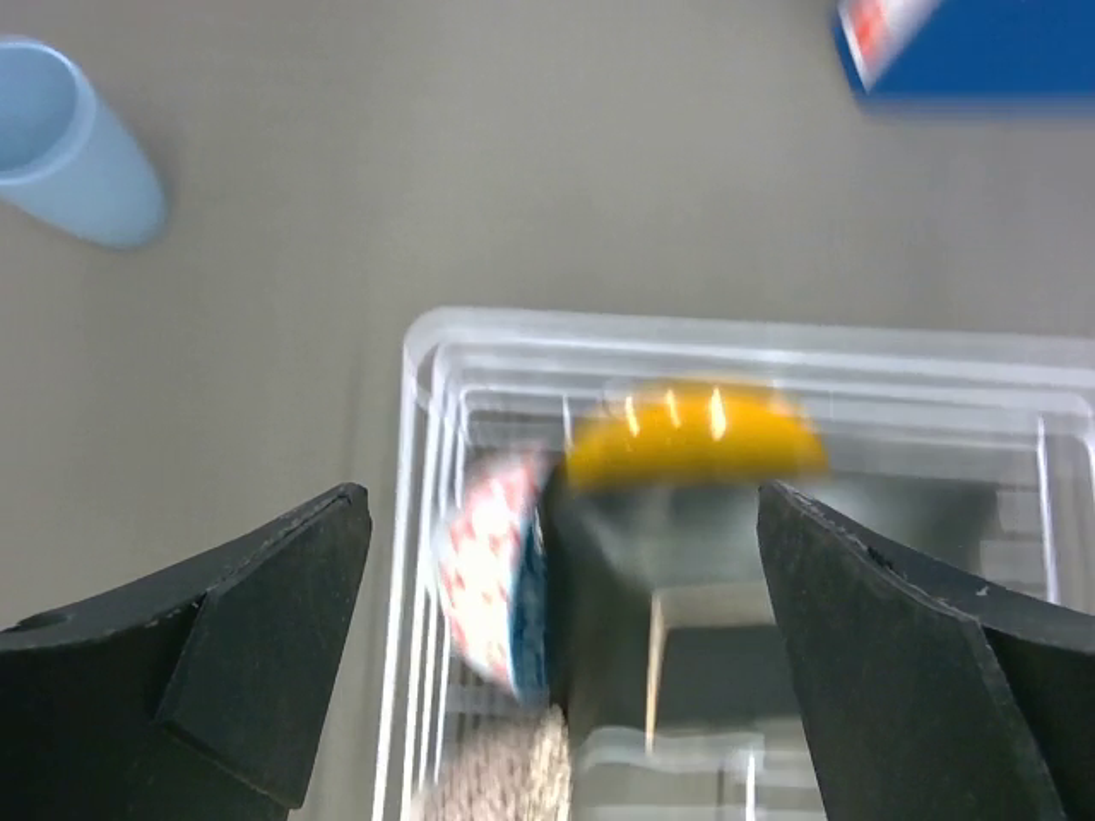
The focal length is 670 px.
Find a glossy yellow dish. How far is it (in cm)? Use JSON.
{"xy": [678, 431], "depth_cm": 30.5}
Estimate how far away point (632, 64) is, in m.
0.470
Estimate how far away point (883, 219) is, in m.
0.458
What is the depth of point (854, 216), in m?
0.457
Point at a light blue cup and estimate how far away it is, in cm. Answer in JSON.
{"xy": [77, 171], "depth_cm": 34.2}
